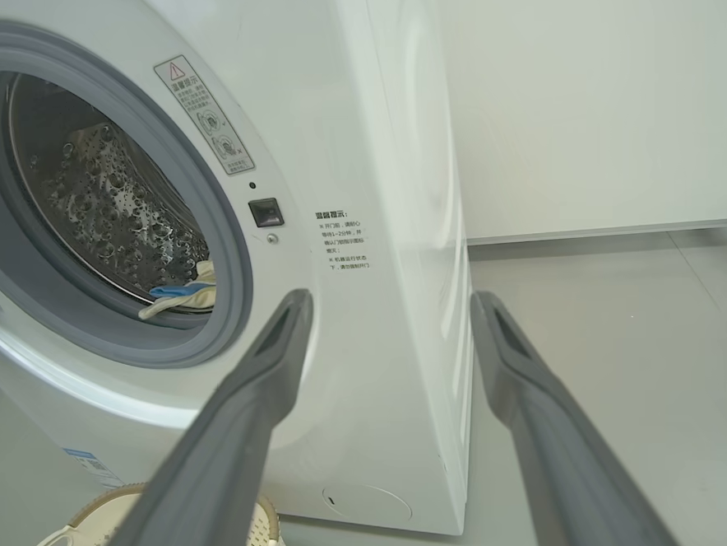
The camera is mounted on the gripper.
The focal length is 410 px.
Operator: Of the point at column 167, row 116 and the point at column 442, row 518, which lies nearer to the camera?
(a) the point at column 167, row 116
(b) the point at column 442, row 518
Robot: a
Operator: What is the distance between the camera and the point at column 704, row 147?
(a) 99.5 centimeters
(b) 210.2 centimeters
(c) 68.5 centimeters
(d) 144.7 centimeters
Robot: c
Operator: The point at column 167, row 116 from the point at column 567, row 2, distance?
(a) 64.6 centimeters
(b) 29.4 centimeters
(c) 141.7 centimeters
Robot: a
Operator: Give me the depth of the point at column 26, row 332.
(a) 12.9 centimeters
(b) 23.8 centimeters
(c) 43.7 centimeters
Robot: c
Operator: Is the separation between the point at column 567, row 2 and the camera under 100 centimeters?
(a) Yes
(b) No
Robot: a
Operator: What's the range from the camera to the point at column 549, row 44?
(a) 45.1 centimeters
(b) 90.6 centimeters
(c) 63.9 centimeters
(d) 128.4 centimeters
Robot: c
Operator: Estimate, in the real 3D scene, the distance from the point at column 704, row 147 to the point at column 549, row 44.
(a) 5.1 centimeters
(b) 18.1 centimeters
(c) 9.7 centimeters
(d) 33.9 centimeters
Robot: d
